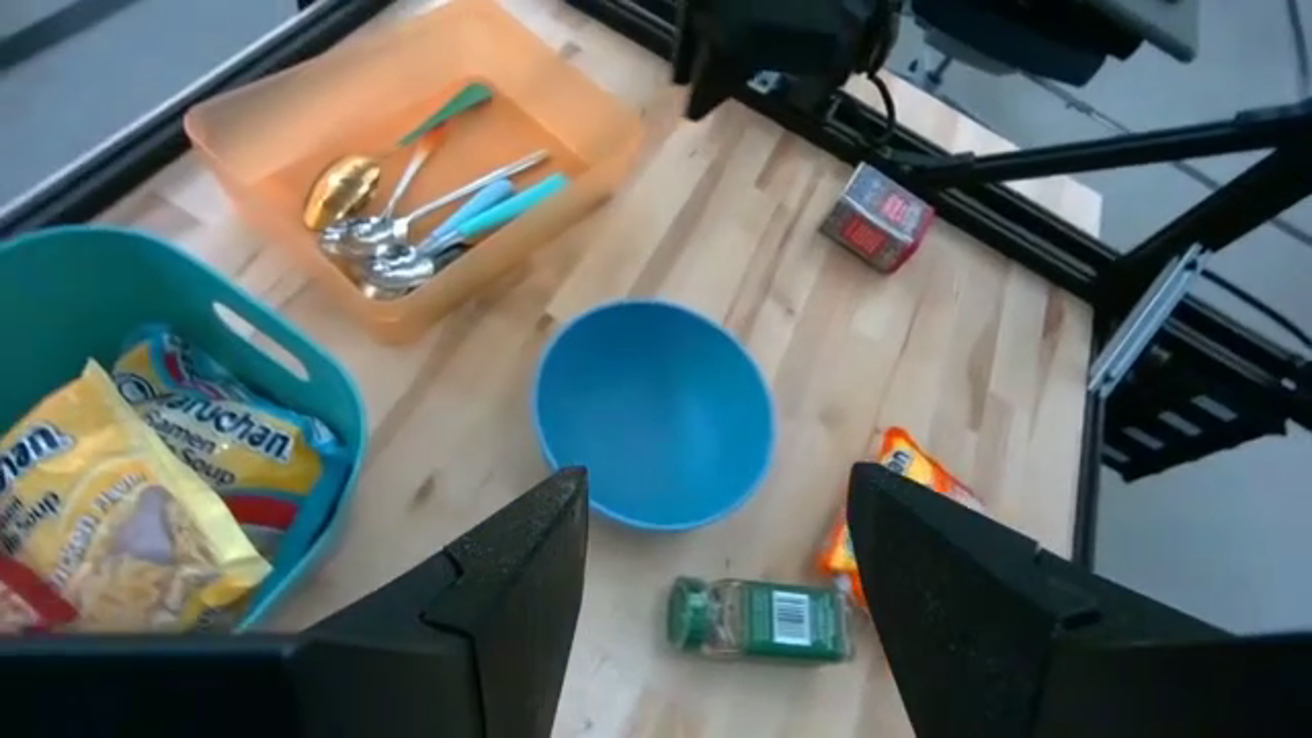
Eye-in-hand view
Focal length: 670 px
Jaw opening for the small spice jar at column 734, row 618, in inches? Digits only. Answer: 1.6
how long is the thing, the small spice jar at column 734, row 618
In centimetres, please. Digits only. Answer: 11.0
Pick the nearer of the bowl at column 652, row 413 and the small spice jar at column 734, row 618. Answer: small spice jar
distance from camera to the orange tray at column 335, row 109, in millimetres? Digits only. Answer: 489
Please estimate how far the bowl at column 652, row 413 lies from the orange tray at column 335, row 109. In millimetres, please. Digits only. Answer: 326
